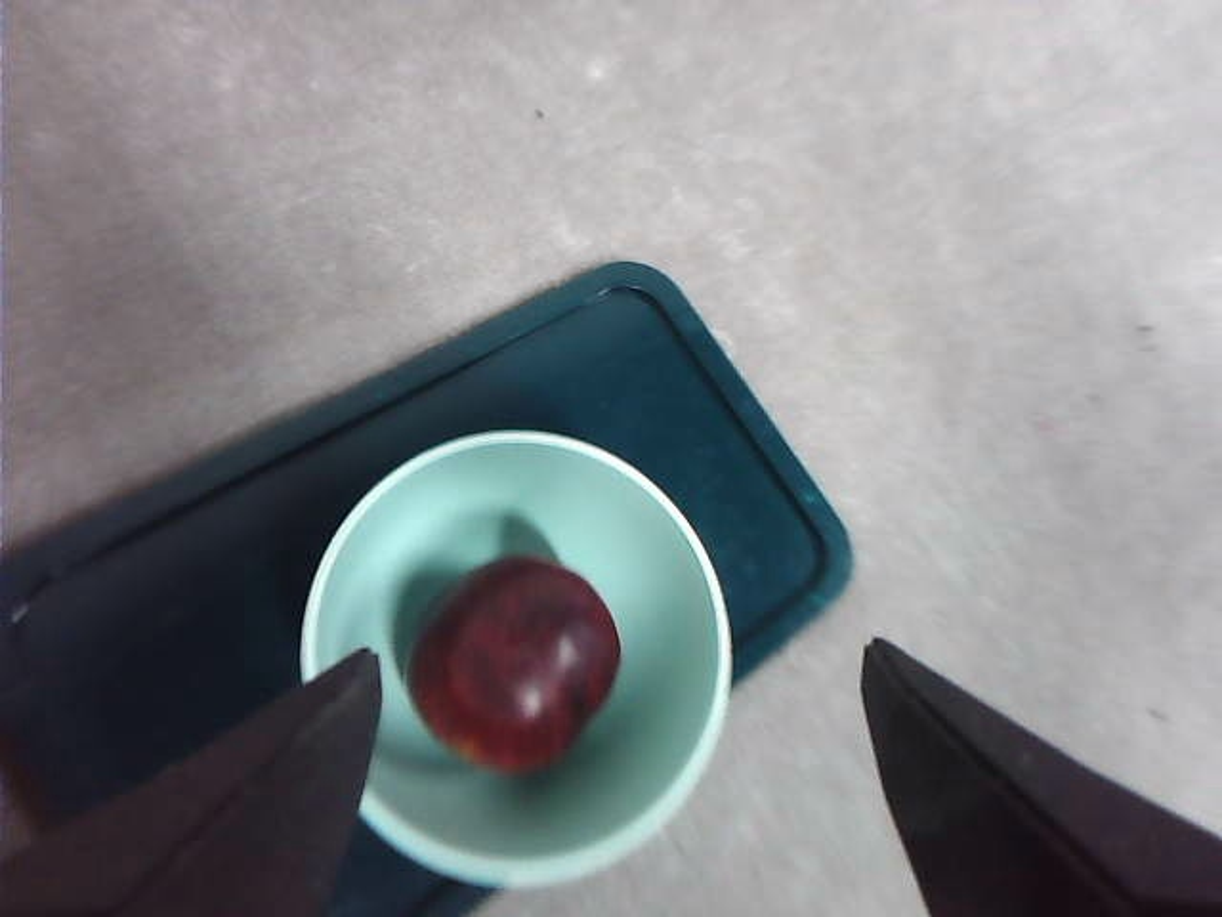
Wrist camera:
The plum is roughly 5.4 cm across.
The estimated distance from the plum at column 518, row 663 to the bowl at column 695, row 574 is 6.4 cm.
